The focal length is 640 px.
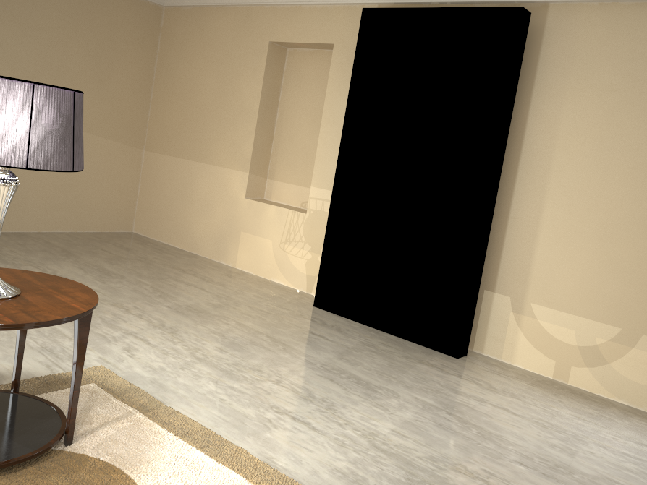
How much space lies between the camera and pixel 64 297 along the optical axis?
7.09ft

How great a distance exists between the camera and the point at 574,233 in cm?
377

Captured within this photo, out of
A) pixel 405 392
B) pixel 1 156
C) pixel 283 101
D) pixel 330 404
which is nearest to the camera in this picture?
pixel 1 156

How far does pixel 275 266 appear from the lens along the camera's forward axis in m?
5.26

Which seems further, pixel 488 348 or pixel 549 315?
pixel 488 348

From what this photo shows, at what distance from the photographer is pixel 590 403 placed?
3.53m

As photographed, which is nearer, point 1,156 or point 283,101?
point 1,156

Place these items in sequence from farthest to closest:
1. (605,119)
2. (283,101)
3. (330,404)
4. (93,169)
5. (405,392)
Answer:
1. (93,169)
2. (283,101)
3. (605,119)
4. (405,392)
5. (330,404)

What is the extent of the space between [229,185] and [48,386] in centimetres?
315

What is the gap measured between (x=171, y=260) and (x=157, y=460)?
3.36 meters

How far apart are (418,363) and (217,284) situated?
1.79 m

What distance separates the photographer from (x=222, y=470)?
221 centimetres

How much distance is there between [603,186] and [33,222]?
460 centimetres

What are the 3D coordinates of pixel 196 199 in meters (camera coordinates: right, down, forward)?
(-1.16, -0.39, 5.86)

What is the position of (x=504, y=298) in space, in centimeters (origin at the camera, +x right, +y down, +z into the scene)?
(114, 35, 405)

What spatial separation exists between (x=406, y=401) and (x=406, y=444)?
47cm

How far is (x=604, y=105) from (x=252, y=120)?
2.85 meters

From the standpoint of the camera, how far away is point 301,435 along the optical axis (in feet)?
8.51

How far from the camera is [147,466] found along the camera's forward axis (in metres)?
2.16

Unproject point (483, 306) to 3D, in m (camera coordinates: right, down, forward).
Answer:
(1.03, 0.41, 4.14)

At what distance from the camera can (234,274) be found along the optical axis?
5303mm

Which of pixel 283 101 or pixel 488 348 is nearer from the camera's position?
pixel 488 348

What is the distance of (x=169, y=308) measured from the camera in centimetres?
402
